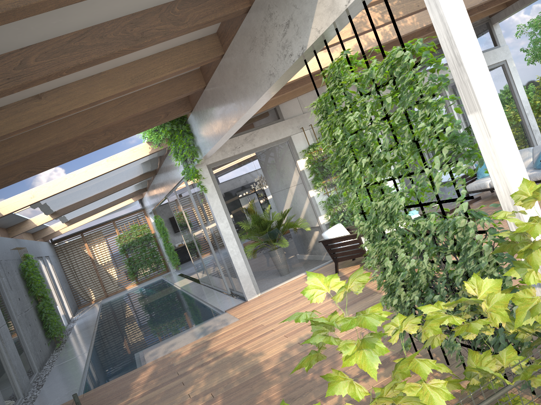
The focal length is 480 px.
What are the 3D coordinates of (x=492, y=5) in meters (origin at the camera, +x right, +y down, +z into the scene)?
(4.47, -3.98, 9.68)

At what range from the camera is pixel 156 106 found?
20.9 feet

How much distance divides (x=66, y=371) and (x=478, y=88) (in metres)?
9.00

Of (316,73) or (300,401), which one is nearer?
(300,401)

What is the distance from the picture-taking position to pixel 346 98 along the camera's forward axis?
3.60 metres

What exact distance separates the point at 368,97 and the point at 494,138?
1.00m

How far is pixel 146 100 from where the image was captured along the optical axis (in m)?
6.24

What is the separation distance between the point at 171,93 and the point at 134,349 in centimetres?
515

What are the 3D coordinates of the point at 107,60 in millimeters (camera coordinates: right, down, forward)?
(-1376, -1198, 4049)

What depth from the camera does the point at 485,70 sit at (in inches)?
97.4

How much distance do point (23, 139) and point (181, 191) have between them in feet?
18.6

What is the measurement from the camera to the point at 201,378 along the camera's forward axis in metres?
5.69

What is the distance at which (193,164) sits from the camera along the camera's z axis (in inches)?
325

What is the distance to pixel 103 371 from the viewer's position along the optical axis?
827cm

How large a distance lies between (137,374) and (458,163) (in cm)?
582

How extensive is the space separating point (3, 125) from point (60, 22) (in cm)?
157

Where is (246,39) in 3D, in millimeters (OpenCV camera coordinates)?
(-230, -1588, 4690)

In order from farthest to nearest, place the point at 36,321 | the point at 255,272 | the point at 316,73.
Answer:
the point at 36,321 > the point at 255,272 > the point at 316,73

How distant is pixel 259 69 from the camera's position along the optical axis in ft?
15.3

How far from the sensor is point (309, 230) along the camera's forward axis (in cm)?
955

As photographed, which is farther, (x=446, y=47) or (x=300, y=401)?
(x=300, y=401)

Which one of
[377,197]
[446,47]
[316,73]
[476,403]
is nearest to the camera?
[446,47]
